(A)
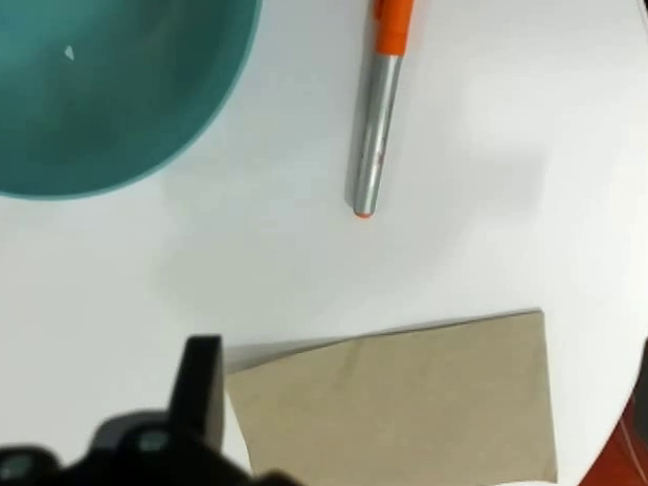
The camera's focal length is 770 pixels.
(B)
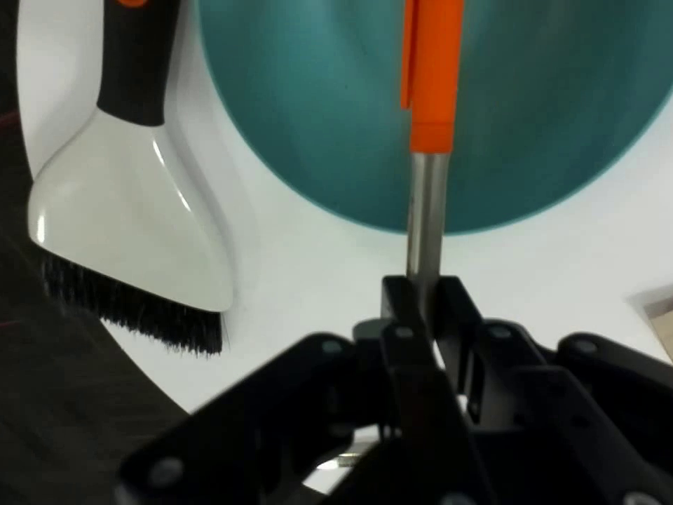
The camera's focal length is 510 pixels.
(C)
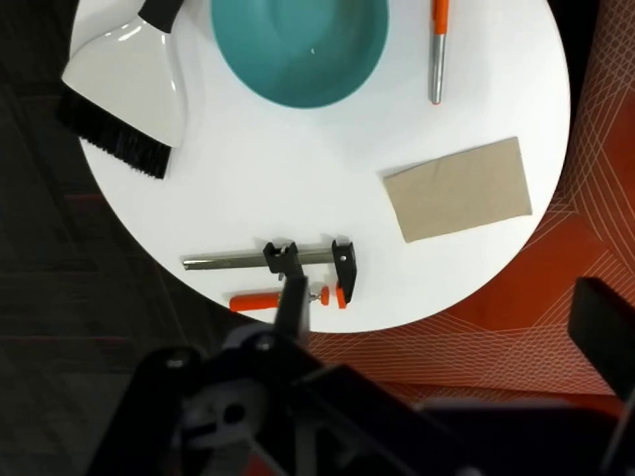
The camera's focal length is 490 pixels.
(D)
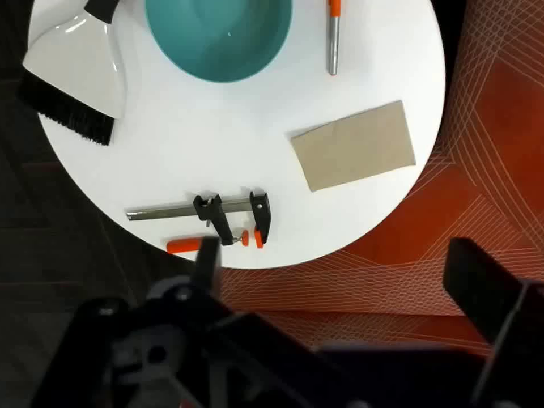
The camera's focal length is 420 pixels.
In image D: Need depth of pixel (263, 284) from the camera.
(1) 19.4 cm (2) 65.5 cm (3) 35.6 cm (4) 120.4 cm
(4) 120.4 cm
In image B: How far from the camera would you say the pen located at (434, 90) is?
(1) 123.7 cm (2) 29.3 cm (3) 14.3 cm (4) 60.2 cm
(3) 14.3 cm
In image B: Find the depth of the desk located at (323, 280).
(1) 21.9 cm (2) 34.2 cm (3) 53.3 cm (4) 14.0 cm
(2) 34.2 cm
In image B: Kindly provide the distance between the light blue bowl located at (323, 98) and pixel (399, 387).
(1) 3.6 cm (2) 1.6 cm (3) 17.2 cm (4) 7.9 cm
(3) 17.2 cm
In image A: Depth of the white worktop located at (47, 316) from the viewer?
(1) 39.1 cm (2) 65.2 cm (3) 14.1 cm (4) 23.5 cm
(1) 39.1 cm
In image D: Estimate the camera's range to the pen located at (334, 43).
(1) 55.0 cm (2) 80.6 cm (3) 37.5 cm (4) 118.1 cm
(1) 55.0 cm
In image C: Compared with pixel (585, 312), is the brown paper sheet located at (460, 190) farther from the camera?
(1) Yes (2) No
(1) Yes
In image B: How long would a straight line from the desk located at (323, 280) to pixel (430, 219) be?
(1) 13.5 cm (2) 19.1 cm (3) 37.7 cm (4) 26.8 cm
(2) 19.1 cm
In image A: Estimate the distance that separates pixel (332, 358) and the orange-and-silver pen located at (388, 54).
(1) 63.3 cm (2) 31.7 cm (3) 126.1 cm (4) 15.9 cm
(4) 15.9 cm
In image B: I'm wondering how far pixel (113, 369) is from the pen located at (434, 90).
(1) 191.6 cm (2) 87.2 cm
(1) 191.6 cm
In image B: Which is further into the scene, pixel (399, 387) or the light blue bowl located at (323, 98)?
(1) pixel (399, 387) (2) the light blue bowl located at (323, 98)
(2) the light blue bowl located at (323, 98)
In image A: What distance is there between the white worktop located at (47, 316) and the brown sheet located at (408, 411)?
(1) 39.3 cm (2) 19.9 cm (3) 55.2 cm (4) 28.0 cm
(2) 19.9 cm
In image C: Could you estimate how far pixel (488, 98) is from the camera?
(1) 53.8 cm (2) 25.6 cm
(1) 53.8 cm
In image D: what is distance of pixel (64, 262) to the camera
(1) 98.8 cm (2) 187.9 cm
(2) 187.9 cm
